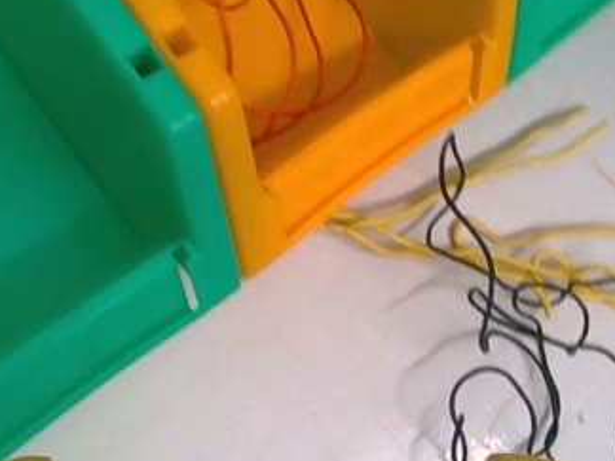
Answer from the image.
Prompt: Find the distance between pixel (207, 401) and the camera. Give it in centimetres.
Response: 23.3 centimetres

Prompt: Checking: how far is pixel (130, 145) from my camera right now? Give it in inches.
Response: 7.2 inches

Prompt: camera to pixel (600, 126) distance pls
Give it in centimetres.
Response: 32.3 centimetres

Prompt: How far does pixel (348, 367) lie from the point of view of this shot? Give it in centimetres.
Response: 25.4 centimetres

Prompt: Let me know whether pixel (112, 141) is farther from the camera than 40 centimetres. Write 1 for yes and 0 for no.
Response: 0

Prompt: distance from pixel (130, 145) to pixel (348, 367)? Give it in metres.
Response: 0.113 metres

